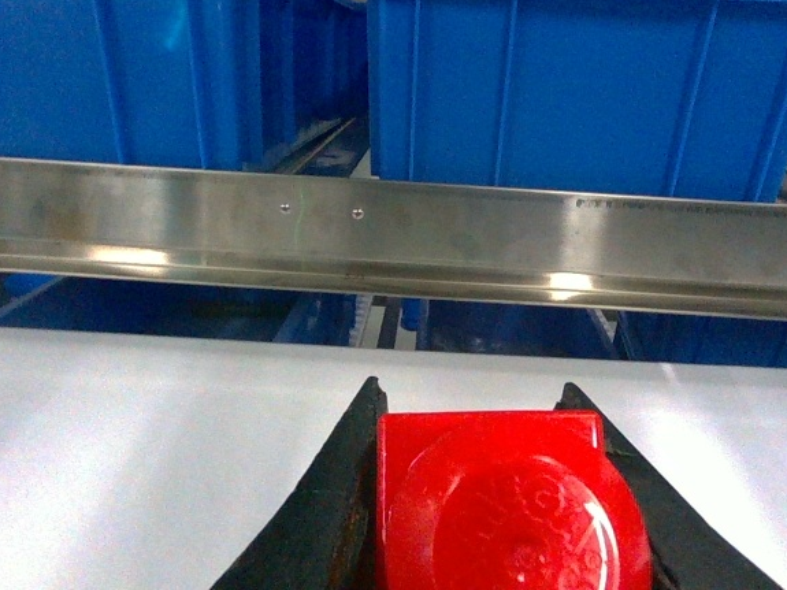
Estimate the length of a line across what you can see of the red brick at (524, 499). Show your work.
Real size ≈ 3.3 cm
Edge pixels: (377, 499), (637, 499)
Apparent size = 637 − 377 = 260 px
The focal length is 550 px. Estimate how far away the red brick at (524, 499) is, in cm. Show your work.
Distance from the camera = focal length × real size ÷ apparent size = 550 × 3.3 ÷ 260 = 7.0 cm
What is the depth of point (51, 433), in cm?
42.7
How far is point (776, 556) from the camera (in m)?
0.373
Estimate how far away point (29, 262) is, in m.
0.470
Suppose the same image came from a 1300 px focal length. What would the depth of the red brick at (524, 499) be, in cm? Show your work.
Distance from the camera = focal length × real size ÷ apparent size = 1300 × 3.3 ÷ 260 = 16.5 cm
